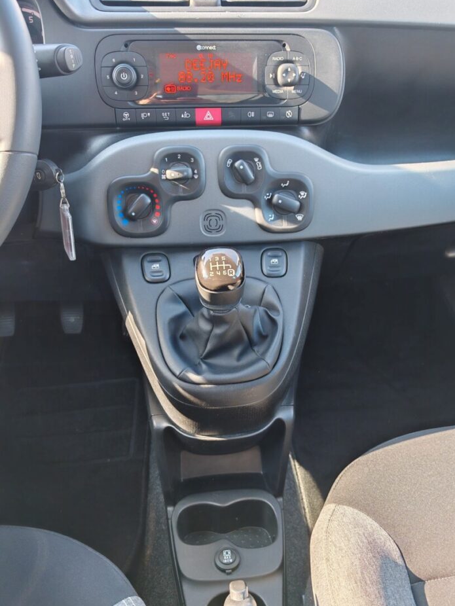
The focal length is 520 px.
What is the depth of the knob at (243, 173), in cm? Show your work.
Edges: (243, 159), (243, 184)
Actual size: about 2.8 cm
Size in pixels = 184 - 159 = 25 px
Distance = focal length * actual size / size in pixels = 520 * 2.8 / 25 = 58.2 cm
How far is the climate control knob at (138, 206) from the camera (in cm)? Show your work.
Edges: (124, 207), (151, 207)
Actual size: about 3.1 cm
Size in pixels = 151 - 124 = 27 px
Distance = focal length * actual size / size in pixels = 520 * 3.1 / 27 = 59.7 cm
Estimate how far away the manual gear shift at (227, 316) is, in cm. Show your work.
Edges: (219, 249), (219, 384)
Actual size: about 13.9 cm
Size in pixels = 384 - 249 = 135 px
Distance = focal length * actual size / size in pixels = 520 * 13.9 / 135 = 53.5 cm
